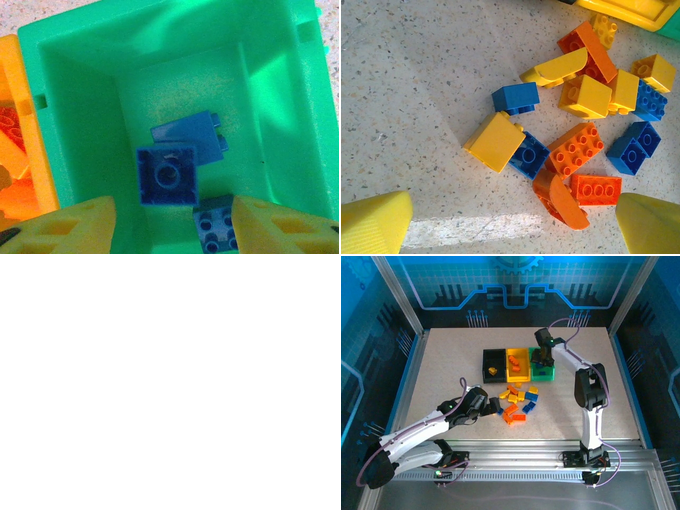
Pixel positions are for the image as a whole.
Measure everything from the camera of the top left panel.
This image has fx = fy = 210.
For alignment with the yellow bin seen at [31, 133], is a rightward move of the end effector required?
no

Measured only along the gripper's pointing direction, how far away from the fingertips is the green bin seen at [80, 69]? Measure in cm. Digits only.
5.1

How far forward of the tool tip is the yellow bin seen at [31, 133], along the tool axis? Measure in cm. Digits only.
1.6

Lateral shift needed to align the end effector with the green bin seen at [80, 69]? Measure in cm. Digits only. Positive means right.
-5.3

